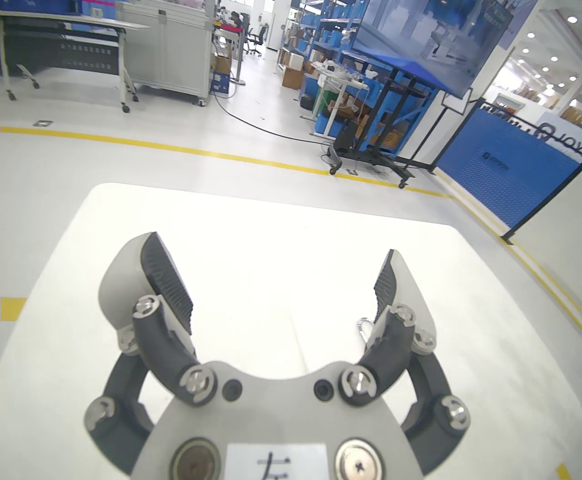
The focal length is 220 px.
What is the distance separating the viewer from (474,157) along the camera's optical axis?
111.38 inches

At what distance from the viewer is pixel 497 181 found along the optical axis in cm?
257.8

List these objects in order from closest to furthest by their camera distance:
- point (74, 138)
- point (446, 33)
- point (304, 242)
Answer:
point (304, 242) → point (74, 138) → point (446, 33)

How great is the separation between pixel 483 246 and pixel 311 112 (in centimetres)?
353.8

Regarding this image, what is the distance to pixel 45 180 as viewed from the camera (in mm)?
1218

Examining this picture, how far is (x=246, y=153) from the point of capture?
2220mm

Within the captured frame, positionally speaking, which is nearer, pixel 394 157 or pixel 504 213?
pixel 504 213

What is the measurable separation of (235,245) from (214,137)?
224.2 cm

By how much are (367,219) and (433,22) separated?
235.7cm

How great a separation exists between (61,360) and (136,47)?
3.267 m

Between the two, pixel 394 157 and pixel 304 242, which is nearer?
pixel 304 242

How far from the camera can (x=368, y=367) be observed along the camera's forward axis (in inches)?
2.72

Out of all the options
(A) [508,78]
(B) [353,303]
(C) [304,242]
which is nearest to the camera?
(B) [353,303]

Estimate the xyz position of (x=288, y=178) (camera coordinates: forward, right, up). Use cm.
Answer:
(208.9, 5.7, 59.0)

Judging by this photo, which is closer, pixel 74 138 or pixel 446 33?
pixel 74 138

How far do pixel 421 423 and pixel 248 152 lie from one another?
2440 mm

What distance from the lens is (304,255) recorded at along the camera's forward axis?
1.423 ft

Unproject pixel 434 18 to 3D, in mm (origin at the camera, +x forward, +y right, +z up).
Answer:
(1642, 1290, 1886)

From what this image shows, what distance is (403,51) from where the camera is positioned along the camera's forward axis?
5.855ft

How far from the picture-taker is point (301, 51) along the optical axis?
5445 millimetres

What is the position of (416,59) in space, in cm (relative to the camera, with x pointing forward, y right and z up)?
(184.5, 121.1, 164.0)

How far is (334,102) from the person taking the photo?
3090 millimetres

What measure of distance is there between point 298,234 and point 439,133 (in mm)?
3785
